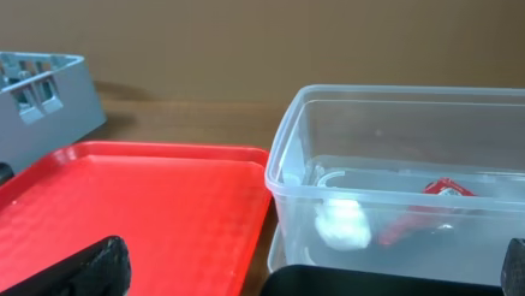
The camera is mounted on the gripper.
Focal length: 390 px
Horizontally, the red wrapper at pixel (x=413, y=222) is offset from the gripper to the right.
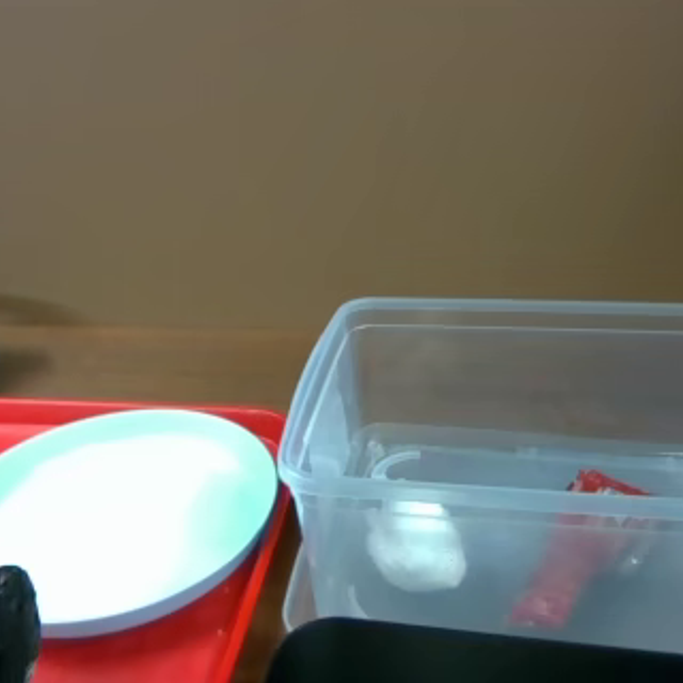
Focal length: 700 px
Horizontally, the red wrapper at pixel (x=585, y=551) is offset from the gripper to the right.
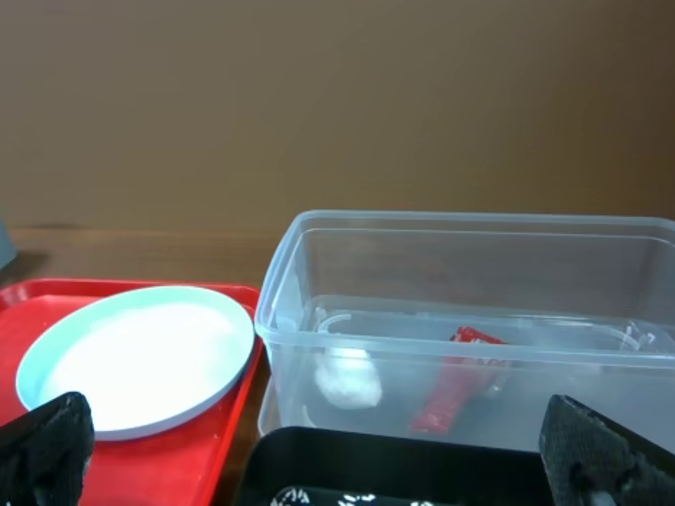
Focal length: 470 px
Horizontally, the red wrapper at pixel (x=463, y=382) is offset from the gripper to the right.
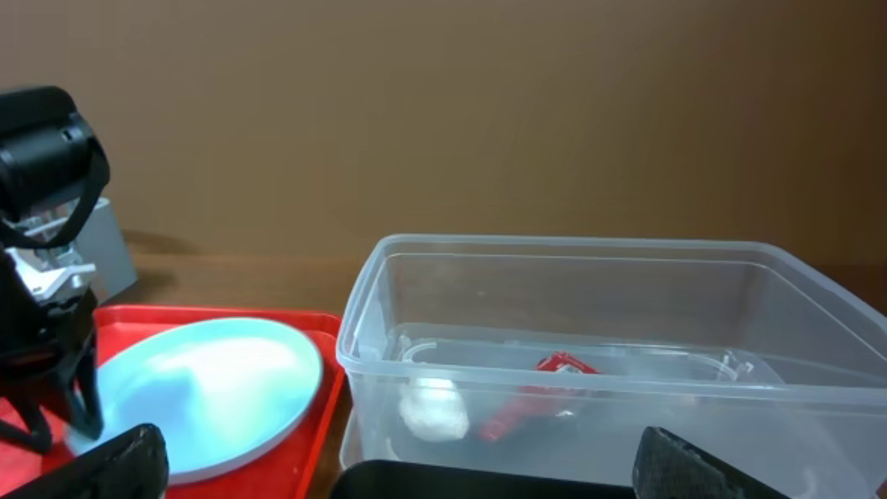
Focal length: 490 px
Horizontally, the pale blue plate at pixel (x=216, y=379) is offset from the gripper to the left.
